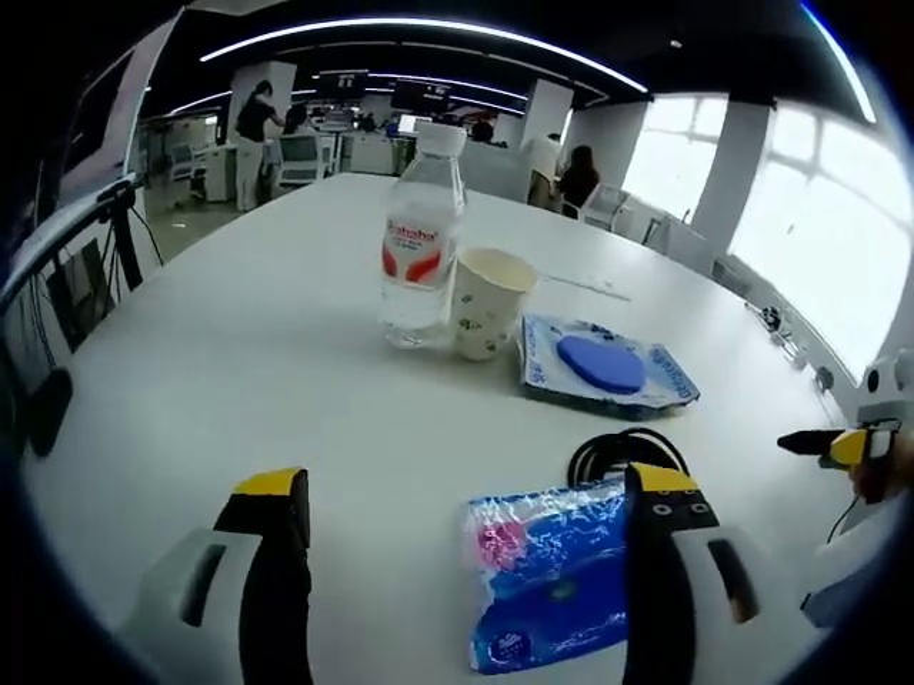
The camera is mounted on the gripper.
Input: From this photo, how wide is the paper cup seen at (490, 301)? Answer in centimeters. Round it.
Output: 5 cm
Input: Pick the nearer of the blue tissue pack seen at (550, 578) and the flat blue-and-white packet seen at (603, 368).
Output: The blue tissue pack
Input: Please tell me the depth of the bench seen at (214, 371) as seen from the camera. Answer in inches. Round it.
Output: 7 in
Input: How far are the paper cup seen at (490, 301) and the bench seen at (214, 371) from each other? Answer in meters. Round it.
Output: 0.23 m
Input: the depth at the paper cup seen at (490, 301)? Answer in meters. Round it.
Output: 0.21 m
